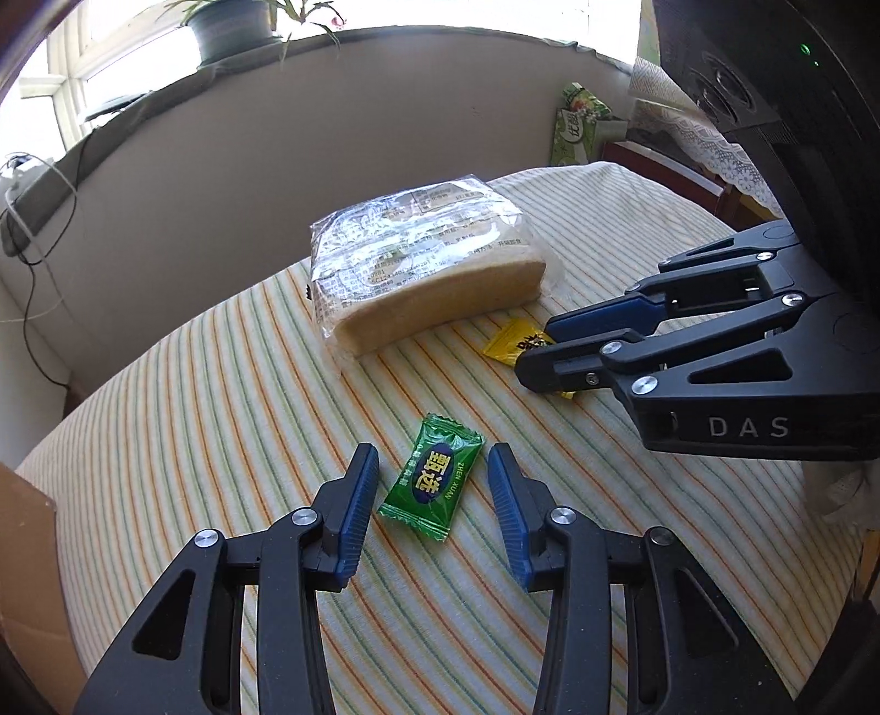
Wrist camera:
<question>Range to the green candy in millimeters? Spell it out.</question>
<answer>one hundred thirteen millimetres</answer>
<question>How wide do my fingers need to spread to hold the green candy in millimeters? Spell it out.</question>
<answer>twenty-two millimetres</answer>
